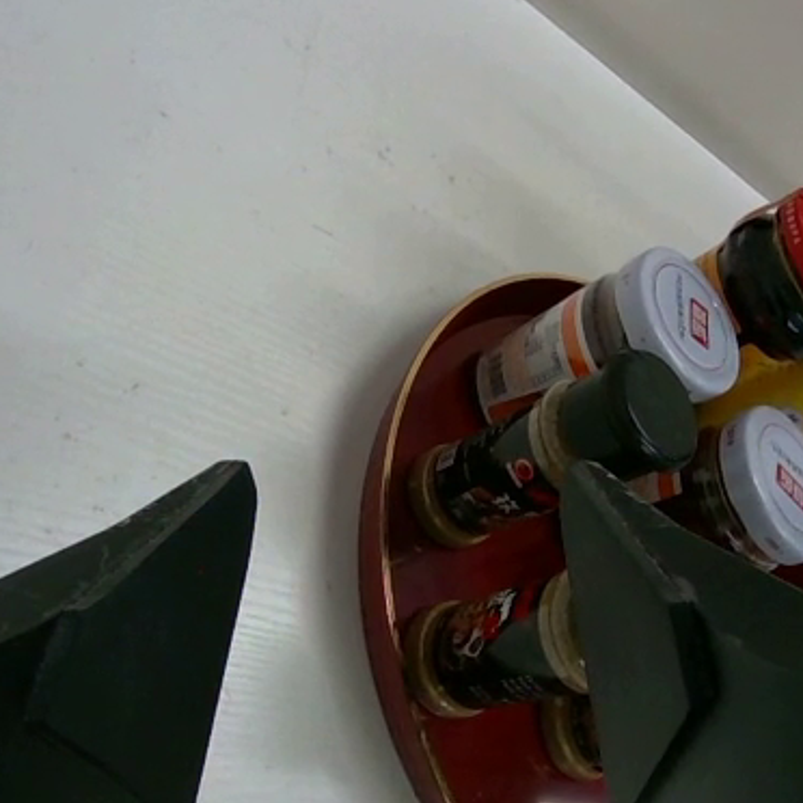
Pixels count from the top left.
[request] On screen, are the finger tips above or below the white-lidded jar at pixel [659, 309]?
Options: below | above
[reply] below
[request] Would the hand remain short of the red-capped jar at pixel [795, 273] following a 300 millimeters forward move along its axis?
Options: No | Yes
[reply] No
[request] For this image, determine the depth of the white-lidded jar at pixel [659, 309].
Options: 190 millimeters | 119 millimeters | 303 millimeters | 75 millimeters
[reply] 303 millimeters
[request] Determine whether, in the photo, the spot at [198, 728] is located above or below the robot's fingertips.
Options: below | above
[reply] below
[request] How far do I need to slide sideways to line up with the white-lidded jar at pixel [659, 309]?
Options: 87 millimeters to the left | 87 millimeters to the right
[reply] 87 millimeters to the right
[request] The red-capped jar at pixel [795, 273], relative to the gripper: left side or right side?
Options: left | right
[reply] right
